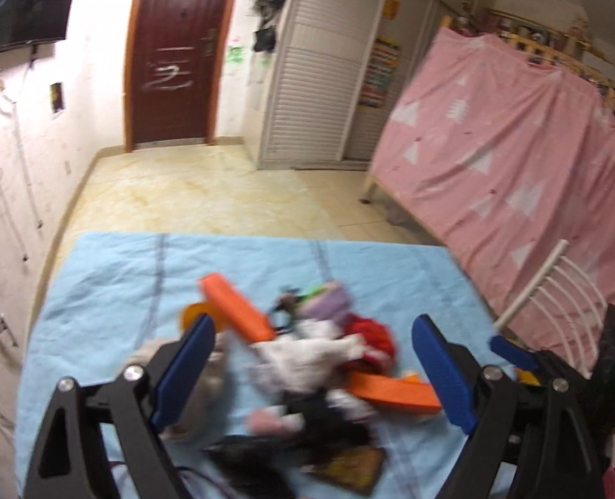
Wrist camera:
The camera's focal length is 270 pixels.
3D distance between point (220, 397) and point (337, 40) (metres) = 2.21
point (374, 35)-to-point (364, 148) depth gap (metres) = 0.85
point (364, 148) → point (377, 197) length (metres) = 0.68
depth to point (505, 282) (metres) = 1.10
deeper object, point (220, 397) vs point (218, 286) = point (218, 286)
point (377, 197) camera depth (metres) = 2.09
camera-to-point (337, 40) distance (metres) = 1.58
